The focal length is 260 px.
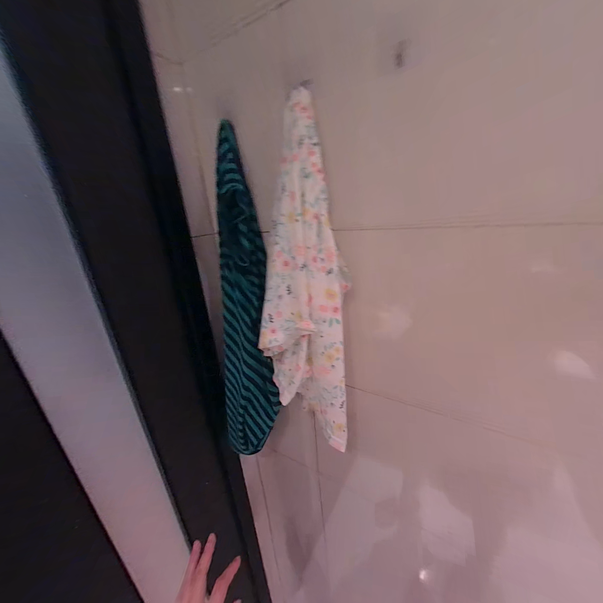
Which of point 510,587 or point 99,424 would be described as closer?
point 99,424

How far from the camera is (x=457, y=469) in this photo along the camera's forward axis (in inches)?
48.50

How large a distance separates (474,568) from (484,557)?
6.2cm

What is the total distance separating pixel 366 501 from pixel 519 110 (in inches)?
65.41

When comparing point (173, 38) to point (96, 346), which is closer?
point (173, 38)

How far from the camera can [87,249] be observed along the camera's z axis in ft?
1.301

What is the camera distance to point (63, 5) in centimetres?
34.1

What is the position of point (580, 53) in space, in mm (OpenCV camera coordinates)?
(356, -316, 335)

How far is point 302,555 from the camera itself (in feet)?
3.966

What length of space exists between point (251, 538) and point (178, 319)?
76.9 centimetres

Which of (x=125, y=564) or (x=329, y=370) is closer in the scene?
(x=329, y=370)

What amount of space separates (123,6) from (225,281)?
1.436 feet

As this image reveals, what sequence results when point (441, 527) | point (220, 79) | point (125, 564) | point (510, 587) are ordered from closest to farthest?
1. point (220, 79)
2. point (125, 564)
3. point (510, 587)
4. point (441, 527)

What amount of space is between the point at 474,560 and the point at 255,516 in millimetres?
936

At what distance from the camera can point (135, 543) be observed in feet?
1.739

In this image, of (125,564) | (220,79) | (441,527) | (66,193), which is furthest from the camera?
(441,527)

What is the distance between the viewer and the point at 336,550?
4.114ft

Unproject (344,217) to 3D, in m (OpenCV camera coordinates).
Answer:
(0.076, -0.147, 0.459)

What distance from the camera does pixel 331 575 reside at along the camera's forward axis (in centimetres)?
119.4

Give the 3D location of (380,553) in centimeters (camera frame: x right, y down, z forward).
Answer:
(37.4, 119.8, 124.9)

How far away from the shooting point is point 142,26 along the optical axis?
41.7 centimetres

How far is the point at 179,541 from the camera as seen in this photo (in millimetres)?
596

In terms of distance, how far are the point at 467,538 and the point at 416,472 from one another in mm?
314
